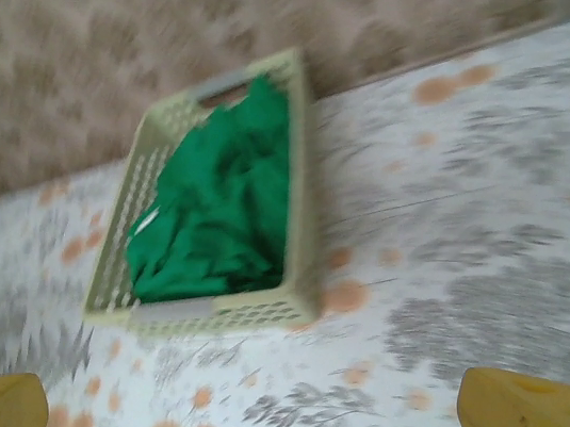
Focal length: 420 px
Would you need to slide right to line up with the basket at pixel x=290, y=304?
Yes
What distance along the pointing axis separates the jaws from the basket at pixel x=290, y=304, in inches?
7.5 inches from the fingertips.
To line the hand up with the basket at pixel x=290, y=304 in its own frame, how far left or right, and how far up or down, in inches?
It's 1.3 inches right and 4.3 inches down in the gripper's frame.
